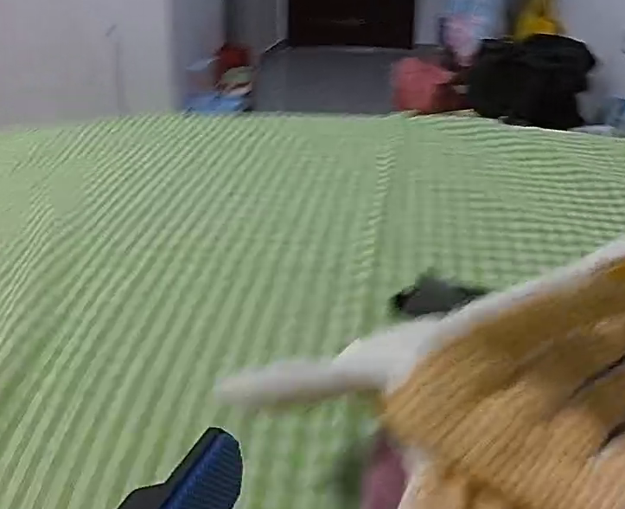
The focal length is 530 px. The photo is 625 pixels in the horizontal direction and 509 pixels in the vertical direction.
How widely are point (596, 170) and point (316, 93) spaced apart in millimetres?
3010

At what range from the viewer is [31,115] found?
282.1 centimetres

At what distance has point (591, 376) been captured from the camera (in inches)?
5.47

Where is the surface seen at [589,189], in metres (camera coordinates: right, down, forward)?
(0.233, -0.059, 0.406)

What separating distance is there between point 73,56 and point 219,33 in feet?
3.184

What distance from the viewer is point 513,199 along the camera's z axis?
39.2cm

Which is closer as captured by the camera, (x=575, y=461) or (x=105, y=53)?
(x=575, y=461)

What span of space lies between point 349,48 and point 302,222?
4480 mm

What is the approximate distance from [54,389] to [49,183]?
288 millimetres

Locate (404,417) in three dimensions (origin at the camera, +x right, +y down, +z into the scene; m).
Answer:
(0.027, 0.050, 0.155)

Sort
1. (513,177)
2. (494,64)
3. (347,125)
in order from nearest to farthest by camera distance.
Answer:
1. (513,177)
2. (347,125)
3. (494,64)

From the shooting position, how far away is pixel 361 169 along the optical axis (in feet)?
1.469

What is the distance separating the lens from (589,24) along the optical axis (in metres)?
1.896

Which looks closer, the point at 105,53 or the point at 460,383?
the point at 460,383

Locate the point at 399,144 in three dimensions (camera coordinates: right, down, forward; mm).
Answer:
(80, -105, 493)

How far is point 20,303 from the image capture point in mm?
314

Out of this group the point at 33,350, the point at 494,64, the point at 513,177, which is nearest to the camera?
the point at 33,350

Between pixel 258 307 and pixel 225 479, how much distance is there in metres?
0.192

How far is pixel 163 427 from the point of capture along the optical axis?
0.744 ft

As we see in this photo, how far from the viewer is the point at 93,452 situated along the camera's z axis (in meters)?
0.216

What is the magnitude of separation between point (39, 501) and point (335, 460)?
135mm

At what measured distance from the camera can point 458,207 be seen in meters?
0.383

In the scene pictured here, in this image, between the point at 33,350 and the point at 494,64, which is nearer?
the point at 33,350
